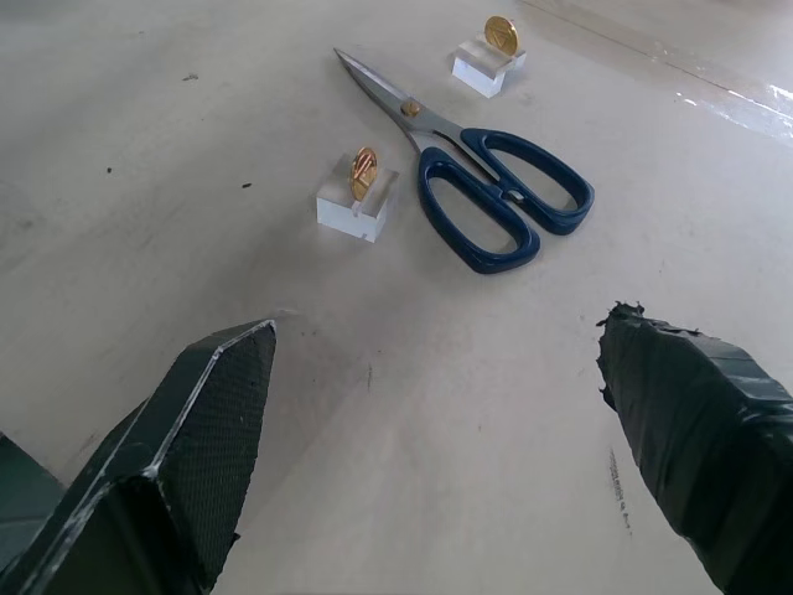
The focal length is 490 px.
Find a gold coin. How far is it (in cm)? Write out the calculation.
Location: (499, 31)
Endpoints: (485, 23), (517, 44)
Apparent size = sqrt((517 - 485)^2 + (44 - 23)^2) = 38 px
Real size ≈ 2.3 cm
Depth = focal length * real size / apparent size = 490 * 2.3 / 38 = 29.7 cm
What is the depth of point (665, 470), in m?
0.077
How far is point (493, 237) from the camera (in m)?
0.225
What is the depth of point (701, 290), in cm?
22.0
